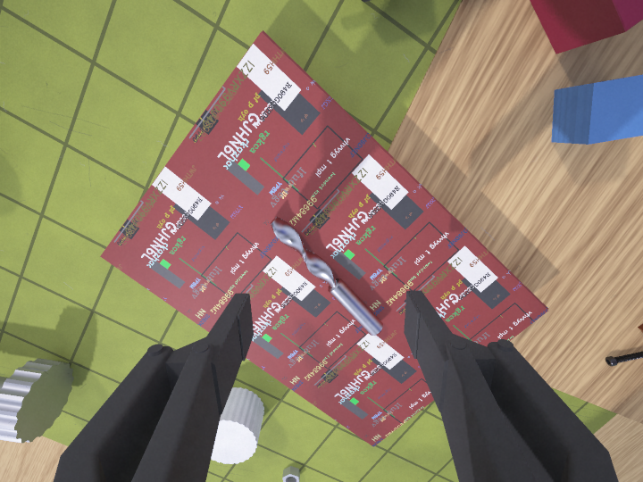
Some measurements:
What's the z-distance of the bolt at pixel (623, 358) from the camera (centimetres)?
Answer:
22.1 cm
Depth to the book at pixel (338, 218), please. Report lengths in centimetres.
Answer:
17.7 cm
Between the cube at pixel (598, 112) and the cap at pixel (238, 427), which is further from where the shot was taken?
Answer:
The cap
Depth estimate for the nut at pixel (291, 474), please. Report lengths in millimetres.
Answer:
259 mm
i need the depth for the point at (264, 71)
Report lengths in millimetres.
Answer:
154 mm
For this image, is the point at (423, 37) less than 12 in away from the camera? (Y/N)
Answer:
Y
